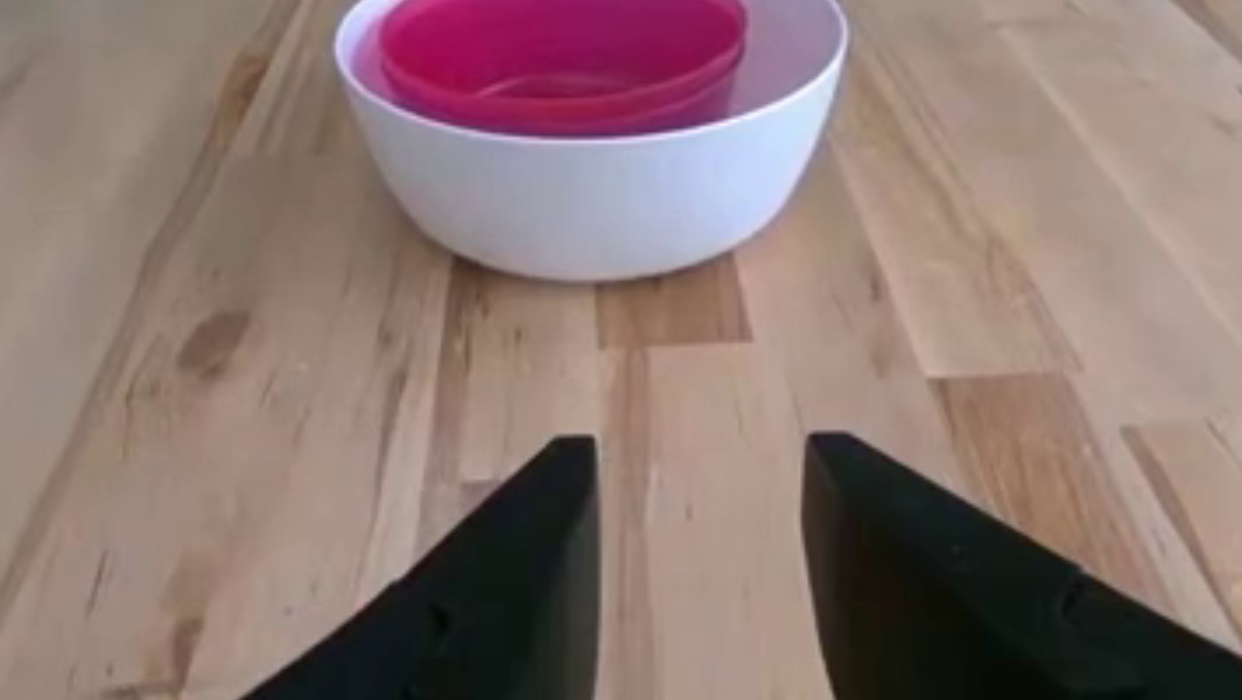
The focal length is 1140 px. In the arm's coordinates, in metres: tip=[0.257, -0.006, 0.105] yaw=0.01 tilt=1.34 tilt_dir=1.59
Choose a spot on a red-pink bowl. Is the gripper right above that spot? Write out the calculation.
Red-pink bowl: pixel (568, 47)
Spot straight below the gripper: below the picture
Gap right in the picture ≈ -0.031 m
Gap up in the picture ≈ 0.323 m
Picture right, in the arm's axes = (cos(yaw), sin(yaw)) = (cos(0.01), sin(0.01)) = (1.000, 0.010)
Picture up, in the arm's axes = (-sin(yaw), cos(yaw)) = (-0.010, 1.000)
Move = gap right · picture right + gap up · picture up = -0.031 · (1.000, 0.010) + 0.323 · (-0.010, 1.000) = (-0.034, 0.323) m
Target = tip + move = (0.257, -0.006) + (-0.034, 0.323) = (0.223, 0.317) m
Distance to move = √((-0.034)² + 0.323²) = 0.325 m
Lined up (within 0.02 m)? 0.325 ≥ 0.02, so no
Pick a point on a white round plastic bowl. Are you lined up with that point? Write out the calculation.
White round plastic bowl: pixel (568, 208)
Spot straight below the gripper: below the picture
Gap right in the picture ≈ -0.026 m
Gap up in the picture ≈ 0.195 m
Picture right, in the arm's axes = (cos(yaw), sin(yaw)) = (cos(0.01), sin(0.01)) = (1.000, 0.010)
Picture up, in the arm's axes = (-sin(yaw), cos(yaw)) = (-0.010, 1.000)
Move = gap right · picture right + gap up · picture up = -0.026 · (1.000, 0.010) + 0.195 · (-0.010, 1.000) = (-0.028, 0.195) m
Target = tip + move = (0.257, -0.006) + (-0.028, 0.195) = (0.229, 0.189) m
Distance to move = √((-0.028)² + 0.195²) = 0.197 m
Lined up (within 0.02 m)? 0.197 ≥ 0.02, so no
